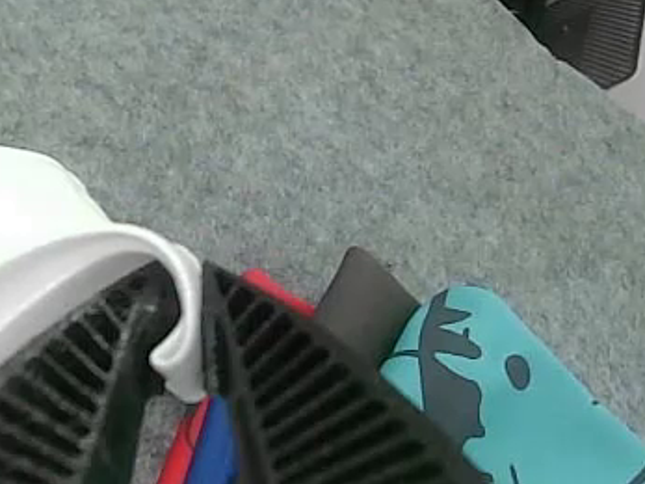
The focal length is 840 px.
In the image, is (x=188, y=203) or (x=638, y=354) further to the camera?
(x=638, y=354)

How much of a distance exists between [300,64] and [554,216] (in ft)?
0.444

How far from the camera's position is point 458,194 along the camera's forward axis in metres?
0.351

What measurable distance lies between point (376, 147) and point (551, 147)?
0.102 metres

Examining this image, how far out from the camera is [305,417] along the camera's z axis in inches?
3.96

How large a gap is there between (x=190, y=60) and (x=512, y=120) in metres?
0.159

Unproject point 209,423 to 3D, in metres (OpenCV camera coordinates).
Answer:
(-0.032, 0.050, 0.238)

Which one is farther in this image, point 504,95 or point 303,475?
point 504,95

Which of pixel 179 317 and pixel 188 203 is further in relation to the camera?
pixel 188 203

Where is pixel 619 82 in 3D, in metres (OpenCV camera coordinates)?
(0.396, -0.214, 1.162)

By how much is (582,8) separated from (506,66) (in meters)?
1.035

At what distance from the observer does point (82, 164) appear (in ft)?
0.853

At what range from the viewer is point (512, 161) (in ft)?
1.233

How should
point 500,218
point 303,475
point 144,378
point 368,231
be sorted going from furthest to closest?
point 500,218
point 368,231
point 144,378
point 303,475

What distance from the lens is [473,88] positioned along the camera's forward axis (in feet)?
1.236

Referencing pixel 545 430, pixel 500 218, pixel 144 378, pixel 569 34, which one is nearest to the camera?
pixel 144 378

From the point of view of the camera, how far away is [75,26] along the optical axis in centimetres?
27.3

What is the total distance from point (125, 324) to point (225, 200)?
17.1 cm

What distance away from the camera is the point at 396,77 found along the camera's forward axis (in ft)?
1.154

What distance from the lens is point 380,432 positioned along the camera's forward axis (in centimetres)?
9.9

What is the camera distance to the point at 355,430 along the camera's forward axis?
0.323 feet

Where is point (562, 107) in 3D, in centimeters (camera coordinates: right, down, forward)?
(11.3, -6.4, 40.8)

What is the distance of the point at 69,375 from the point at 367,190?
0.740ft
